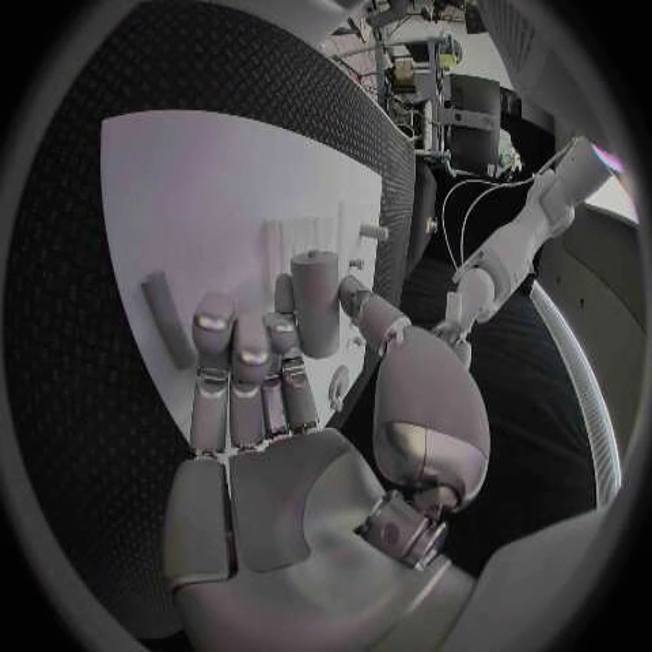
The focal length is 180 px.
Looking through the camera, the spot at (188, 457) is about 11.8 cm away.
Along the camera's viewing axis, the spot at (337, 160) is 18.2 cm out.
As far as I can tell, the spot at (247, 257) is 13.0 cm from the camera.
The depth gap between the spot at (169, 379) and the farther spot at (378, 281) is 30.4 cm.
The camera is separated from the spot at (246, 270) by 13.2 cm.
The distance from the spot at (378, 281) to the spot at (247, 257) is 33.3 cm.
